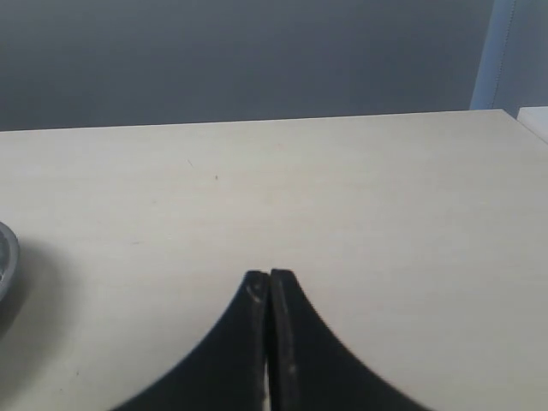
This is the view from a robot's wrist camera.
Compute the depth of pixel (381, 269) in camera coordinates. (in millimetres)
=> 356 mm
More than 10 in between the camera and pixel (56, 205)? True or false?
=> true
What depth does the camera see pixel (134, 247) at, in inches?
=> 15.3 in
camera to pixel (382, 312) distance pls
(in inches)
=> 12.5 in
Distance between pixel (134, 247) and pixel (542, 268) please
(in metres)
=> 0.352 m
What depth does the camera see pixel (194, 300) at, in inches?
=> 13.2 in
